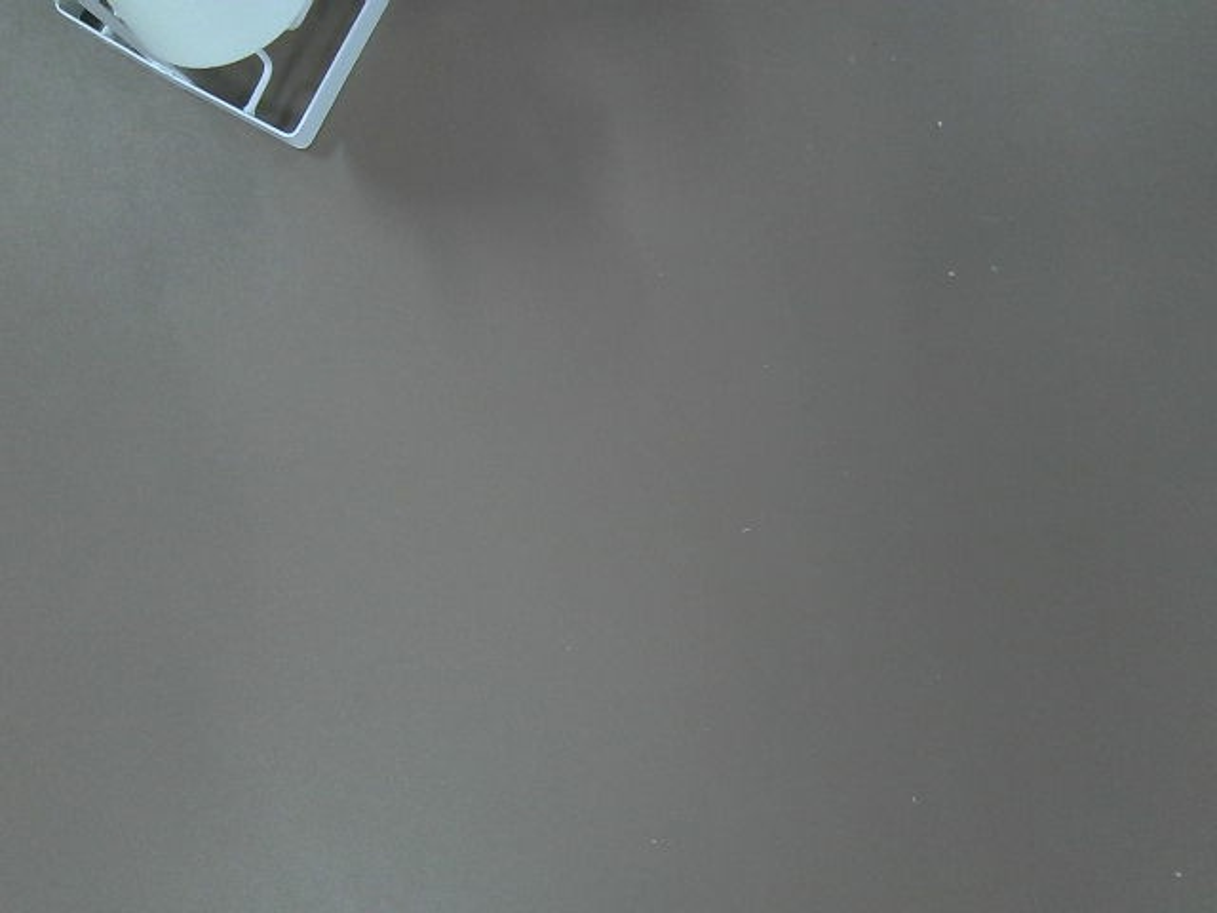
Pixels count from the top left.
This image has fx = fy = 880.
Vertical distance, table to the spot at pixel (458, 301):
0.0cm
